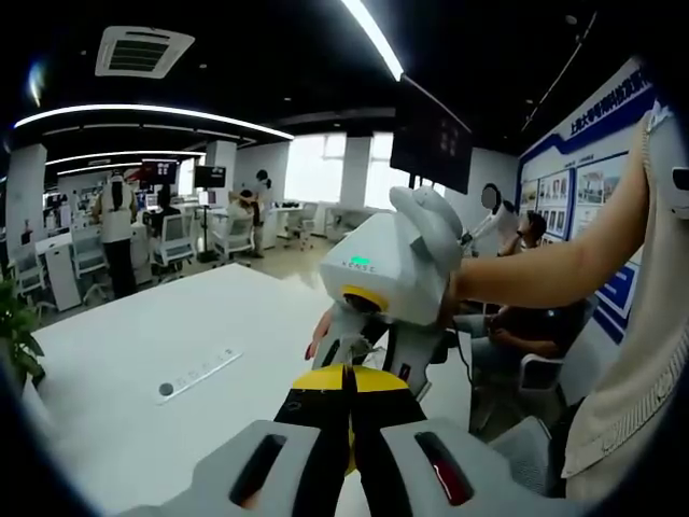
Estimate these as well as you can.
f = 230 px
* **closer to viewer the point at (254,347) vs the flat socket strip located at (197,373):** the flat socket strip located at (197,373)
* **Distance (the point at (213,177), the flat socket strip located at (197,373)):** 3.52 metres
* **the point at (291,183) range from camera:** 5.61 metres
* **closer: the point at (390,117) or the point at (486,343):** the point at (486,343)
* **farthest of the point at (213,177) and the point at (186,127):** the point at (186,127)
